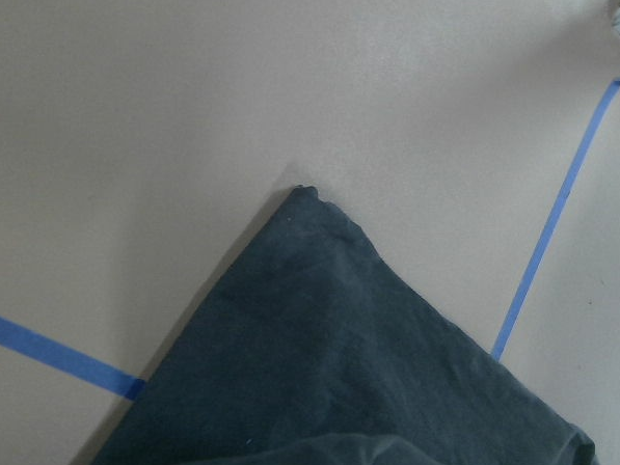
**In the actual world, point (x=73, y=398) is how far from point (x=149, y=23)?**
Looks like 0.170 m.

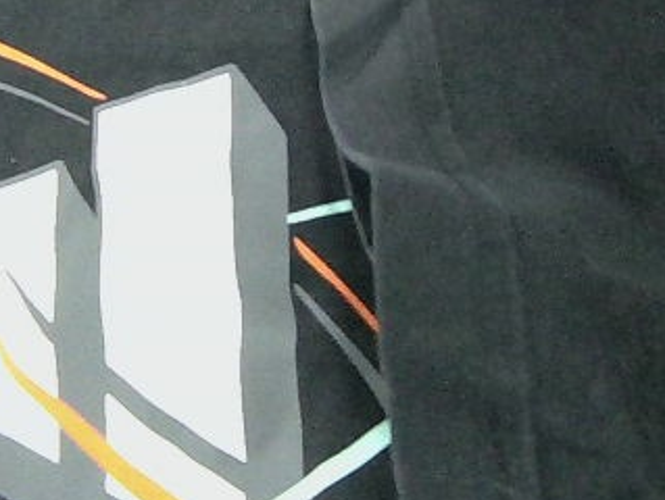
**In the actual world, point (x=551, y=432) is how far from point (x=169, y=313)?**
Looks like 0.091 m.

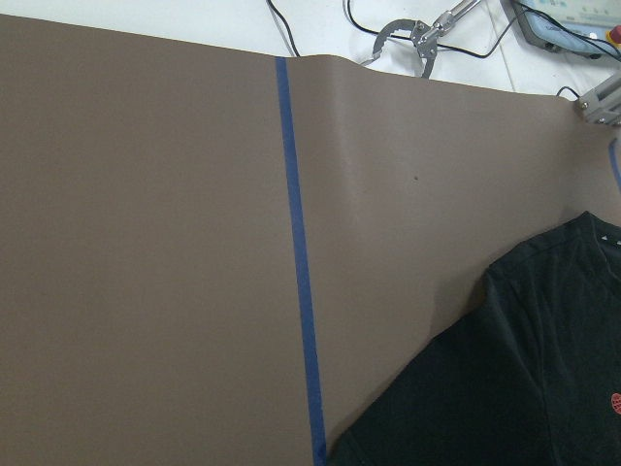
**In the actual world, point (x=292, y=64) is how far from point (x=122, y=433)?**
Looks like 0.324 m.

